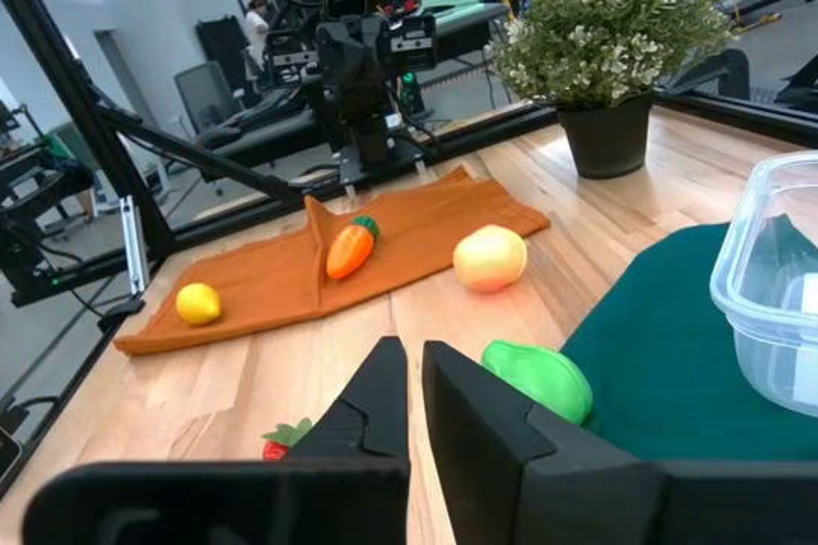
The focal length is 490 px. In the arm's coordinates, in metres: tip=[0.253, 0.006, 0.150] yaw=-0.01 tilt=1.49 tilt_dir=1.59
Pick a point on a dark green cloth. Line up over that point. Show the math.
Dark green cloth: pixel (679, 406)
Spot straight below the gripper: below the picture
Offset right in the picture: about 0.113 m
Offset up in the picture: about 0.106 m
Picture right, in the arm's axes = (cos(yaw), sin(yaw)) = (cos(-0.01), sin(-0.01)) = (1.000, -0.010)
Picture up, in the arm's axes = (-sin(yaw), cos(yaw)) = (0.010, 1.000)
Move = offset right * picture right + offset up * picture up = 0.113 * (1.000, -0.010) + 0.106 * (0.010, 1.000) = (0.114, 0.105) m
Goal = tip + move = (0.253, 0.006) + (0.114, 0.105) = (0.367, 0.111) m
Distance to move = sqrt(0.114^2 + 0.105^2) = 0.155 m
Lined up before the move (within 0.02 m)? 0.155 >= 0.02, so no
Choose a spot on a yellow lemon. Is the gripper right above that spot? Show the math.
Yellow lemon: pixel (197, 300)
Spot straight below the gripper: below the picture
Offset right in the picture: about -0.220 m
Offset up in the picture: about 0.352 m
Picture right, in the arm's axes = (cos(yaw), sin(yaw)) = (cos(-0.01), sin(-0.01)) = (1.000, -0.010)
Picture up, in the arm's axes = (-sin(yaw), cos(yaw)) = (0.010, 1.000)
Move = offset right * picture right + offset up * picture up = -0.220 * (1.000, -0.010) + 0.352 * (0.010, 1.000) = (-0.216, 0.354) m
Goal = tip + move = (0.253, 0.006) + (-0.216, 0.354) = (0.037, 0.360) m
Distance to move = sqrt((-0.216)^2 + 0.354^2) = 0.415 m
Lined up (within 0.02 m)? 0.415 >= 0.02, so no
